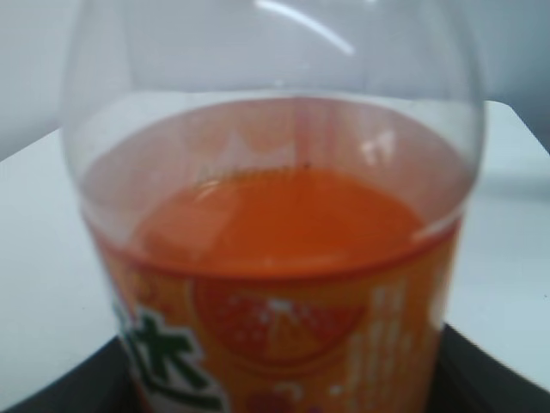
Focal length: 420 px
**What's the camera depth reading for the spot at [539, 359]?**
about 21 cm

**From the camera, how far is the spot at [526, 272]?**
about 27 cm

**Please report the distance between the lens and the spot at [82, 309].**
about 25 cm

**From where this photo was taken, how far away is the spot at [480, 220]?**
about 32 cm

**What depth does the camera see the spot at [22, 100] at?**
about 52 cm

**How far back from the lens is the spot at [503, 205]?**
about 34 cm

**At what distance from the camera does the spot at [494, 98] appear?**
about 58 cm

